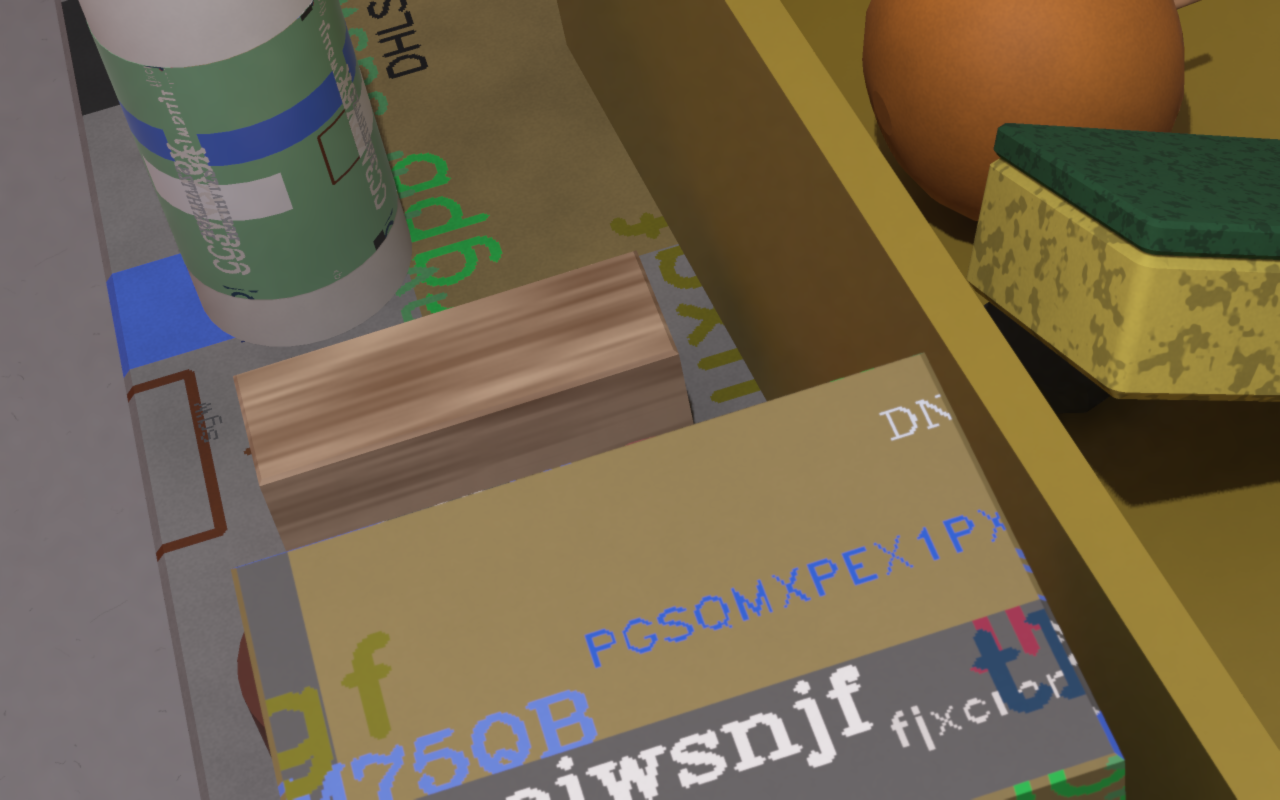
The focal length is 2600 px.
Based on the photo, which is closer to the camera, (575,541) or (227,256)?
(575,541)

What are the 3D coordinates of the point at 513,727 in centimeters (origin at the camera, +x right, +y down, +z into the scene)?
(-1.4, 3.7, 29.6)

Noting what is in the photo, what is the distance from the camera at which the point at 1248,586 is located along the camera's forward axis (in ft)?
1.575

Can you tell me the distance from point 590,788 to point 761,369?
0.241m

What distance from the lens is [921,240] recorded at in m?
0.388

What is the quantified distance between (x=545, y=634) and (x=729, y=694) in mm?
24

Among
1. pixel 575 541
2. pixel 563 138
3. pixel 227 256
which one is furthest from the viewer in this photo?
pixel 563 138

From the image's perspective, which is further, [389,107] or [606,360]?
[389,107]

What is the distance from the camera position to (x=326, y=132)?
0.526 m

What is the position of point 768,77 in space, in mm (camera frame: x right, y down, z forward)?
(21, -52, 420)

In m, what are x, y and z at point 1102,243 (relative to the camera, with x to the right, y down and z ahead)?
(0.079, -0.027, 0.444)

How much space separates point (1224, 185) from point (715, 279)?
117 millimetres

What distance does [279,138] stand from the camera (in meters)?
0.519

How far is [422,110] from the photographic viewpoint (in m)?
0.605

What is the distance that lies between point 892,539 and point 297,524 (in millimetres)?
226

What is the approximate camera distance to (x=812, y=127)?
1.335ft

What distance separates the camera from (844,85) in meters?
0.584

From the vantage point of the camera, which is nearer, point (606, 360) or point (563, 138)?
point (606, 360)

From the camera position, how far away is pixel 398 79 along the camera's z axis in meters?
0.613

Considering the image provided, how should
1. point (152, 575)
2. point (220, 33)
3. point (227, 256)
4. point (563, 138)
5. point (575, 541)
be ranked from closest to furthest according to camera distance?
point (575, 541)
point (220, 33)
point (227, 256)
point (563, 138)
point (152, 575)

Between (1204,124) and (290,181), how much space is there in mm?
195

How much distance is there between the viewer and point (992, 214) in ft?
1.572

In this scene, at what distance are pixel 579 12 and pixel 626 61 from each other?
4.0cm
